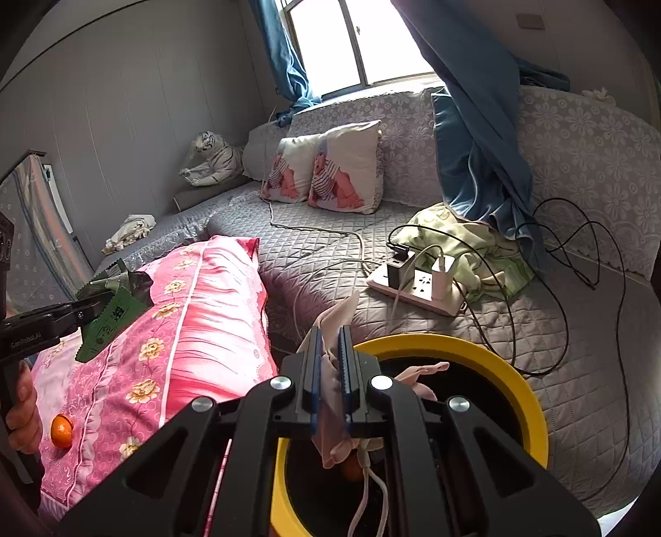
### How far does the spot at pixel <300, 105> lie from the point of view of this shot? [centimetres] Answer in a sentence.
The spot at pixel <300, 105> has a depth from the camera of 149.2cm.

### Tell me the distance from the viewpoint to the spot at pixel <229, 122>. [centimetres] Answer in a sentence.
The range from the camera to the spot at pixel <229, 122> is 211.1cm.

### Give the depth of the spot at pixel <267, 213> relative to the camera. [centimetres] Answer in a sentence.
The camera sees the spot at pixel <267, 213> at a depth of 116.2cm.

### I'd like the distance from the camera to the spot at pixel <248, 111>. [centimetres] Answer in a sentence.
The spot at pixel <248, 111> has a depth from the camera of 217.5cm.

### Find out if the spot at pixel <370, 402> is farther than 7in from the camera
no

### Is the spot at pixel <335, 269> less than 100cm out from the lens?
yes

